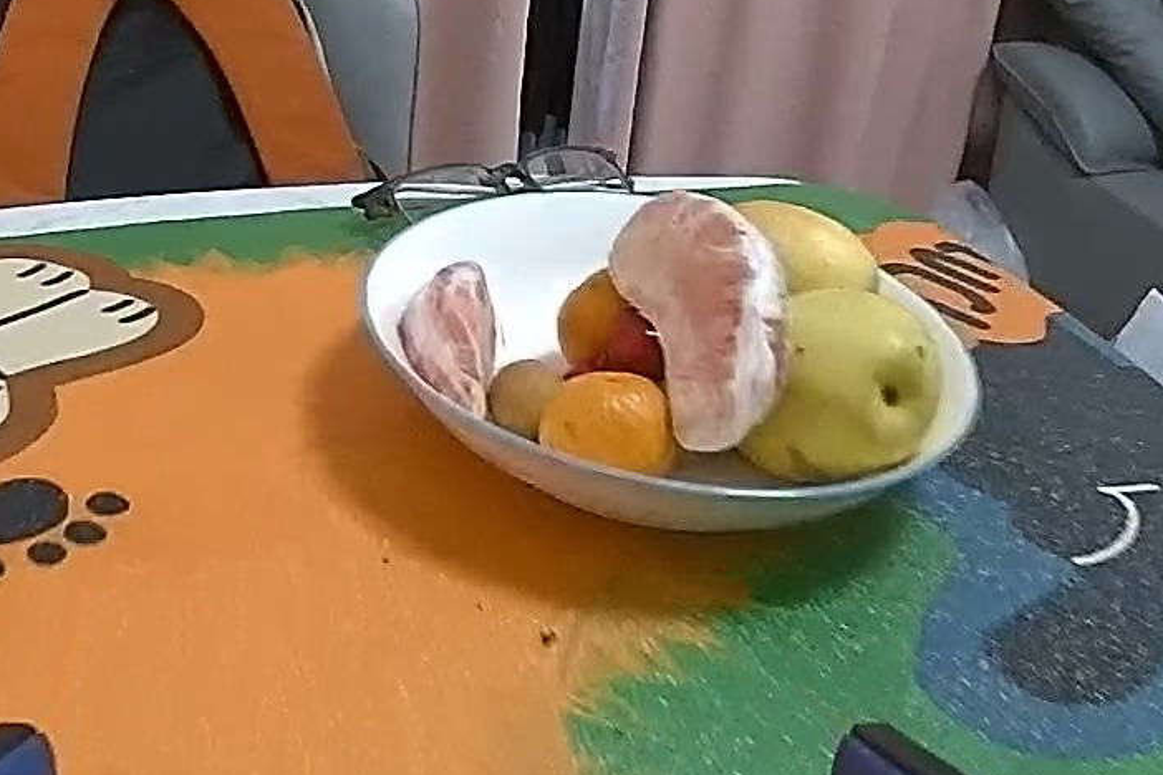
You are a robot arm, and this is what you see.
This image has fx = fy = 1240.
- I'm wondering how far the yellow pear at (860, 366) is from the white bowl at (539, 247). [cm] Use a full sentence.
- Between the white bowl at (539, 247) and the yellow pear at (860, 366), the distance is 15.9 cm.
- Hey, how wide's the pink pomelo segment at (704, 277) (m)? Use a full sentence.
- Width-wise, the pink pomelo segment at (704, 277) comes in at 0.040 m.
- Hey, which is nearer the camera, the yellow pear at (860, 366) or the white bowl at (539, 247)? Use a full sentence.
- Comparing how far the yellow pear at (860, 366) and the white bowl at (539, 247) are from the camera, the nearer is the yellow pear.
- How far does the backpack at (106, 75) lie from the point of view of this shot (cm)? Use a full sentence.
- The depth of the backpack at (106, 75) is 74.6 cm.
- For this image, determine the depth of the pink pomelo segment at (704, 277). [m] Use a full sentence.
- In this image, the depth of the pink pomelo segment at (704, 277) is roughly 0.348 m.
